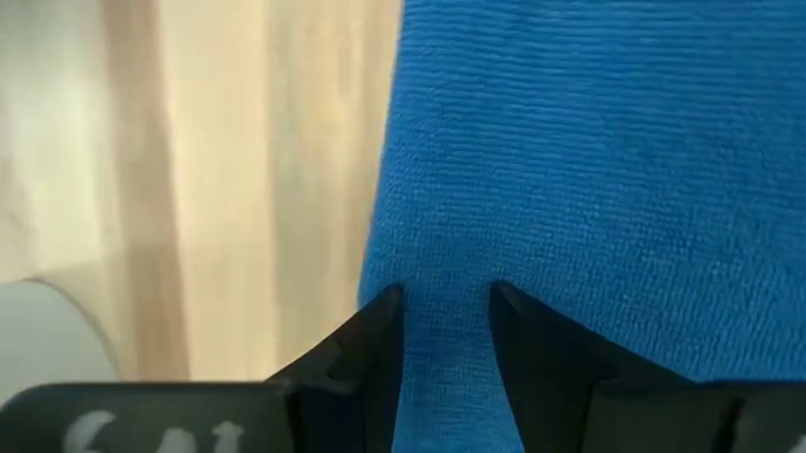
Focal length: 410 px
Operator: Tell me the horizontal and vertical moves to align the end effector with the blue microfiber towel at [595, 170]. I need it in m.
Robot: Right by 0.036 m; up by 0.035 m.
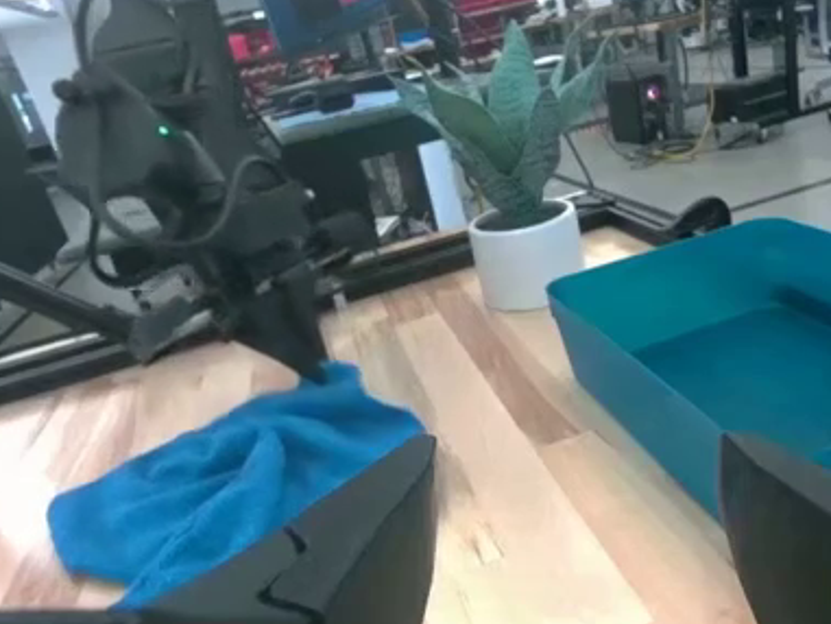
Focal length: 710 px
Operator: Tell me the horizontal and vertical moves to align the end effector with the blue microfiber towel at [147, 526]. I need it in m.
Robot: Left by 0.219 m; down by 0.192 m.
